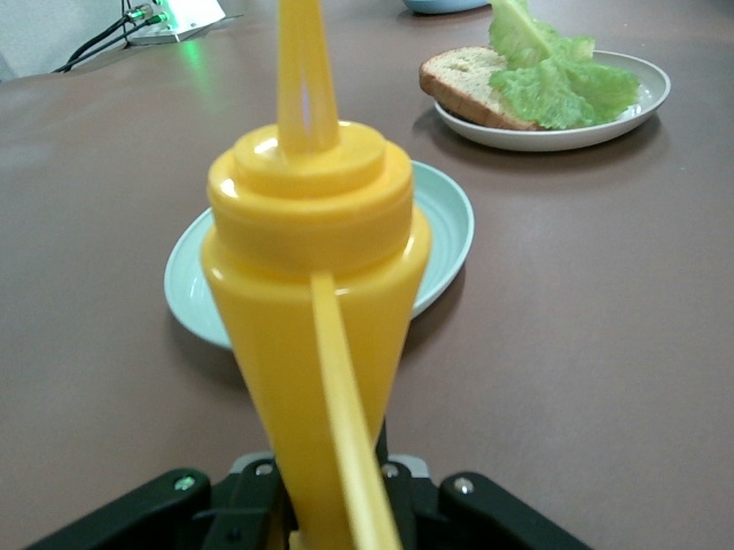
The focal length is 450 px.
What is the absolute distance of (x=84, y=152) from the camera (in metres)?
0.540

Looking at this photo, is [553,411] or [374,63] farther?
[374,63]

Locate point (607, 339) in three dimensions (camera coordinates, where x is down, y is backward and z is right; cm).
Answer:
(3.2, -22.1, 11.9)

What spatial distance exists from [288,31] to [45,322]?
1.043 feet

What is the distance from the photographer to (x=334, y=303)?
3.47 inches

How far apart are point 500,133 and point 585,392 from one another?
218 mm

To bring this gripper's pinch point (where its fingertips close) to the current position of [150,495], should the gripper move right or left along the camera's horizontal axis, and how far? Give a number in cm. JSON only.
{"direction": "left", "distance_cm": 4.2}

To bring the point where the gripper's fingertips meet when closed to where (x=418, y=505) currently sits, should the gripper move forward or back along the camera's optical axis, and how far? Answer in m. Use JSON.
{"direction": "back", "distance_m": 0.057}

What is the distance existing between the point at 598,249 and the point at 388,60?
0.458m

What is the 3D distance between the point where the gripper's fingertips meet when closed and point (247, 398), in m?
0.085

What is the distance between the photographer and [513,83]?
1.212 feet

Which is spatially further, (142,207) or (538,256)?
(142,207)

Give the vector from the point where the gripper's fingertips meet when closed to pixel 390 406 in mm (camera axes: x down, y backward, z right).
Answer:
(2, -49, 21)

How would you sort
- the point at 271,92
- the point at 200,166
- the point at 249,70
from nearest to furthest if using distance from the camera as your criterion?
1. the point at 200,166
2. the point at 271,92
3. the point at 249,70

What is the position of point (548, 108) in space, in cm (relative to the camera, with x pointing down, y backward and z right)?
(-13.8, -36.0, 14.6)

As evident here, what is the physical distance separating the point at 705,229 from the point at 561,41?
0.737 ft

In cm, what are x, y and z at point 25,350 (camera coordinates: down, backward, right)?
(4.8, -28.7, -22.5)

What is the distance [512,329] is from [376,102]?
35.8cm

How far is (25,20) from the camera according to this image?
0.915 metres

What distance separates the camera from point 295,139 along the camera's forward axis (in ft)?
0.292

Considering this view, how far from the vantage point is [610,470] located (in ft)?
0.575

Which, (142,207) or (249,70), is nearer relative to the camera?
(142,207)

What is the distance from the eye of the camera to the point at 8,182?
1.662 ft

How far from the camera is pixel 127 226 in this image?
387 millimetres

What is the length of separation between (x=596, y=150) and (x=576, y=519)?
0.948 ft

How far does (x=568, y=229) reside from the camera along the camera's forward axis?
0.944 feet

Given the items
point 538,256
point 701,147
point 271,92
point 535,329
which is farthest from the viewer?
point 271,92
